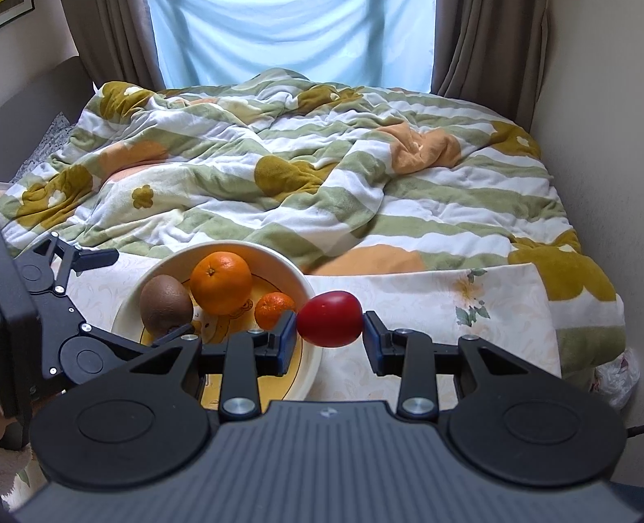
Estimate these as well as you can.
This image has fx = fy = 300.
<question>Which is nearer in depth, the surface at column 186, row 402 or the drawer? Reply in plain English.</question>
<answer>I'd need a view that shows the drawer, and this one doesn't.</answer>
